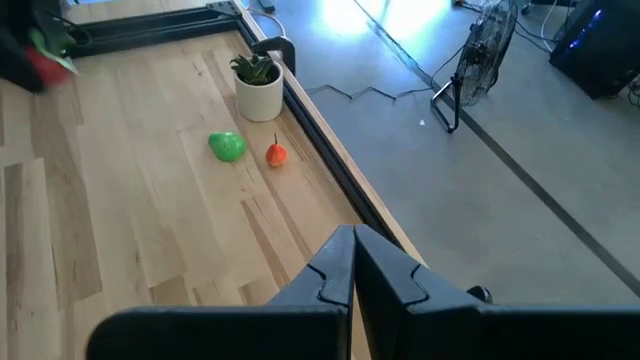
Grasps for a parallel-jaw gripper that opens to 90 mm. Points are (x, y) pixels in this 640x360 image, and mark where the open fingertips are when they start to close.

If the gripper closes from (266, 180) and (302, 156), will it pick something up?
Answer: No

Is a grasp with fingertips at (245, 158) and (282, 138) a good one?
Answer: No

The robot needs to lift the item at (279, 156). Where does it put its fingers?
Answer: [[259, 159], [293, 159]]

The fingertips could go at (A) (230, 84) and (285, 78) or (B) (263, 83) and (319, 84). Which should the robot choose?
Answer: A

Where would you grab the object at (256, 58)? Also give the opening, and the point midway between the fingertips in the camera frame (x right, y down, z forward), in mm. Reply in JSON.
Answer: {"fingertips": [[228, 80], [286, 79]], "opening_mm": 90, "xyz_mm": [-107, -159, 508]}

